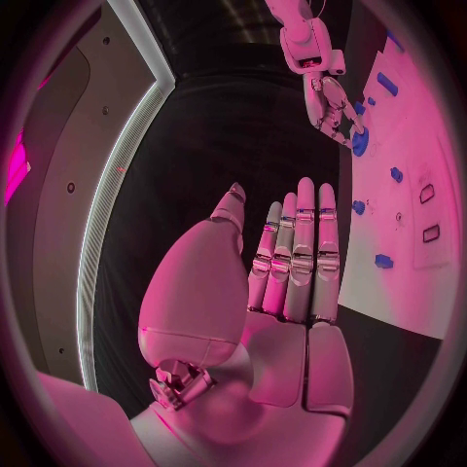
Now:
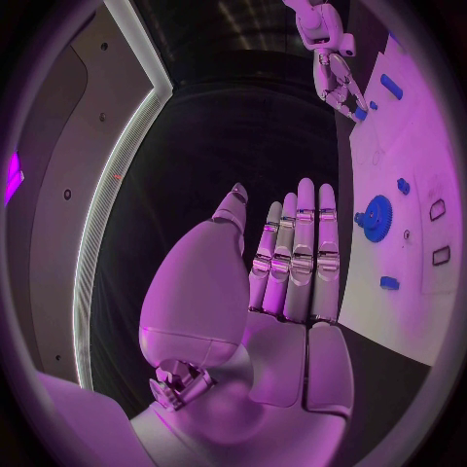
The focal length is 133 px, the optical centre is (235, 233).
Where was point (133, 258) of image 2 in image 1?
[137, 249]
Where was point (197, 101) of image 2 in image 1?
[200, 95]
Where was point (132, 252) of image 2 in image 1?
[136, 243]
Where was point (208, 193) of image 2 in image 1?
[212, 185]
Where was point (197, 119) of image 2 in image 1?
[201, 112]
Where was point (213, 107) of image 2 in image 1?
[217, 101]
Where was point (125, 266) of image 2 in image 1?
[129, 257]
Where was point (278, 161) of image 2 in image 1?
[281, 155]
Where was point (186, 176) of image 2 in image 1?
[190, 169]
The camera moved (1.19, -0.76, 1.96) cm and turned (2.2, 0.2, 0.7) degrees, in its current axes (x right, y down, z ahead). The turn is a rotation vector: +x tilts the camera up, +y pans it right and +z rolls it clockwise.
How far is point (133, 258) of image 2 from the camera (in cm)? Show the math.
In image 1: (137, 249)
Lens distortion: too large to triangulate
Depth ≈ 66.1 cm
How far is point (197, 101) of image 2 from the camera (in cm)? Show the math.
In image 1: (200, 95)
Lens distortion: too large to triangulate
Depth ≈ 82.9 cm
